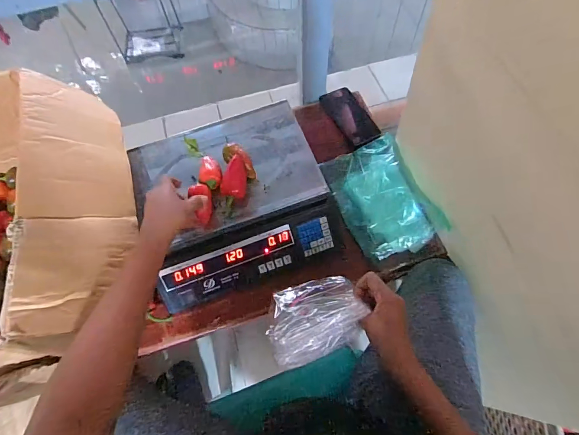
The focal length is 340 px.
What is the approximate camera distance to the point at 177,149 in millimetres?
637

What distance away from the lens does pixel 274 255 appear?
61.8cm

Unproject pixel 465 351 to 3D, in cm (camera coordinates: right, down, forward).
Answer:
(26.2, 19.8, 51.5)

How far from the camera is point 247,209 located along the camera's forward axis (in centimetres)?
59.6

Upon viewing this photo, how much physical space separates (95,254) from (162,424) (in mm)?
268

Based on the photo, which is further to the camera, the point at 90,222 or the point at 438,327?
the point at 438,327

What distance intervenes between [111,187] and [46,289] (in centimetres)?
18.7

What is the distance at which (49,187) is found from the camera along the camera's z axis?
47.2 cm

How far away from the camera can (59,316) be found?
401mm

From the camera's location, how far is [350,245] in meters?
0.641

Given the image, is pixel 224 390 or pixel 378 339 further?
pixel 224 390

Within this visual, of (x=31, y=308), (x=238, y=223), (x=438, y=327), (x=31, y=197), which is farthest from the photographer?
(x=238, y=223)

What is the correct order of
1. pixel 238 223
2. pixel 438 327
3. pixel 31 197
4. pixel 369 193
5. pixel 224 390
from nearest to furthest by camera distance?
pixel 31 197
pixel 438 327
pixel 238 223
pixel 369 193
pixel 224 390

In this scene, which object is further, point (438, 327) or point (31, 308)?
point (438, 327)

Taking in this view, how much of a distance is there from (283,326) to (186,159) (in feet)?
1.159

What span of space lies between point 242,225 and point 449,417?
0.394 meters

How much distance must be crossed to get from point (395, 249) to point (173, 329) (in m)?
0.419

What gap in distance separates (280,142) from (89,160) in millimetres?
321

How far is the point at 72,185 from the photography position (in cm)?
49.6

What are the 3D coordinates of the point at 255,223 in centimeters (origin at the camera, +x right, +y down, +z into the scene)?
(-6.0, 1.0, 60.0)

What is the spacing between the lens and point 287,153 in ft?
2.062

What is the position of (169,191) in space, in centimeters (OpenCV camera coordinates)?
(-17.2, -3.8, 48.3)

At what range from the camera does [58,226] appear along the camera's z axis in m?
0.443
